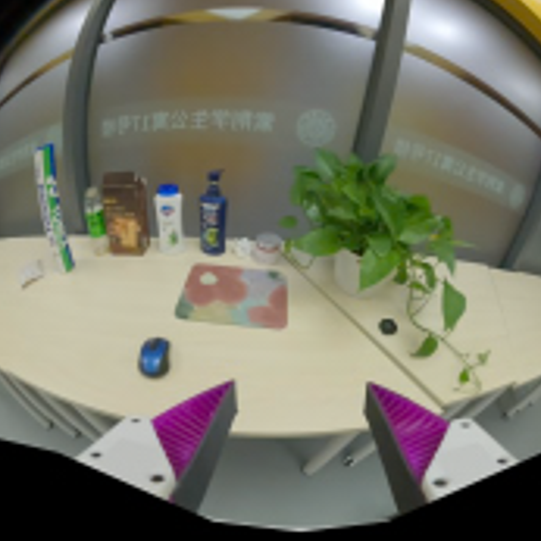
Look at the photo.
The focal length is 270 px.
Can you see whether the reddish mouse mat at (232, 298) or the spot at pixel (283, 373) is farther from the camera?

The reddish mouse mat at (232, 298).

Kindly provide the distance between the spot at (270, 248) and the leafy potted plant at (373, 223).

28.3 centimeters.

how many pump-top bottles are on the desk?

There is one pump-top bottle.

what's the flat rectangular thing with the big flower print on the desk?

It's a mouse pad.

What's the camera depth reading for the pale table at (76, 342)?

47.7 centimeters.

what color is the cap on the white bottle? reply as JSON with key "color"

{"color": "blue"}

Quick one: the spot at (270, 248) nearer the lens than the small blue mouse at (154, 354)? Reply YES or NO.

NO.

